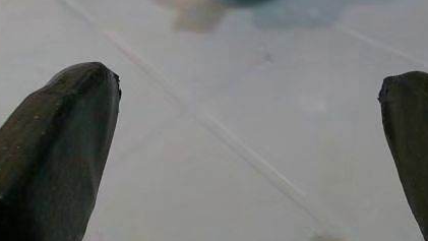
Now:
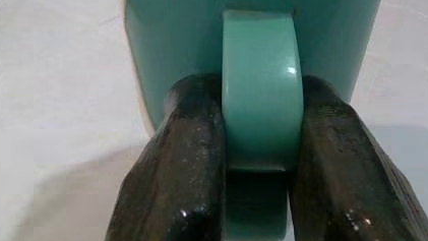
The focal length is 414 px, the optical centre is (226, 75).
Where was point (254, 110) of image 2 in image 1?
out of view
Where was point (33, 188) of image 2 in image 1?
out of view
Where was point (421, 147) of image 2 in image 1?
[175, 63]
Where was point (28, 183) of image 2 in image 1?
out of view
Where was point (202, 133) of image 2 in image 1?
on the gripper
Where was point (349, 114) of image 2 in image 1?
on the gripper
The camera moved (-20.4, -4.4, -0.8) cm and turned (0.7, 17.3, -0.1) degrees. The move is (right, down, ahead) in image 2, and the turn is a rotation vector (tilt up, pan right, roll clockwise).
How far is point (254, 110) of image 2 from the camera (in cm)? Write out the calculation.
Same point in image 1: out of view, so can't triangulate
Depth ≈ 7.2 cm
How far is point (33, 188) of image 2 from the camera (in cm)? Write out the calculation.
Same point in image 1: out of view, so can't triangulate
Depth ≈ 18.1 cm
